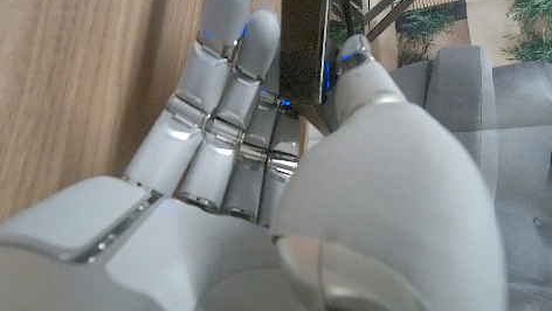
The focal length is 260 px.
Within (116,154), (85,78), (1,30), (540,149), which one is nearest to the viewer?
(1,30)

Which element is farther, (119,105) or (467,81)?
(467,81)

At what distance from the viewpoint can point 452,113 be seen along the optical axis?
0.483 m

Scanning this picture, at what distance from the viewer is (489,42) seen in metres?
0.470

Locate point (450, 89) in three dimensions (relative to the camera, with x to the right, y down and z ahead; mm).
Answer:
(324, -113, 482)

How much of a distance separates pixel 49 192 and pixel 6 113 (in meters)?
0.042

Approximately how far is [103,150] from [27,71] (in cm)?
5.5

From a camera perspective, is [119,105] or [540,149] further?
[540,149]

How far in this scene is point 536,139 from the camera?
42.5 cm

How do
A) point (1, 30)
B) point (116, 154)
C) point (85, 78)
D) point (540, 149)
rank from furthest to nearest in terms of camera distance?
point (540, 149) > point (116, 154) > point (85, 78) > point (1, 30)

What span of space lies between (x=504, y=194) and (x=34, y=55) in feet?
2.030

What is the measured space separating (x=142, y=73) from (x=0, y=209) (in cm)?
11.2

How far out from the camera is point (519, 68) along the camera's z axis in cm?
44.1

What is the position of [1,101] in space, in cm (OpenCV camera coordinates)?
(-13.1, -2.4, 12.4)

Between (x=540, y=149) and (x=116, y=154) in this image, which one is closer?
(x=116, y=154)

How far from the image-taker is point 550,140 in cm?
41.6

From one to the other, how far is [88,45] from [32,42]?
2.9 centimetres

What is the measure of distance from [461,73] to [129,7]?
20.90 inches

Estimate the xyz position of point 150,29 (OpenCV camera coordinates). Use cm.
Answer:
(-9.7, -9.0, 19.9)

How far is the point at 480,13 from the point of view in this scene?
490mm

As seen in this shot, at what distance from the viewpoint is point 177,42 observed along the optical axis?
22.5 cm

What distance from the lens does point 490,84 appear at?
45.3 cm

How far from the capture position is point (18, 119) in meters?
0.130
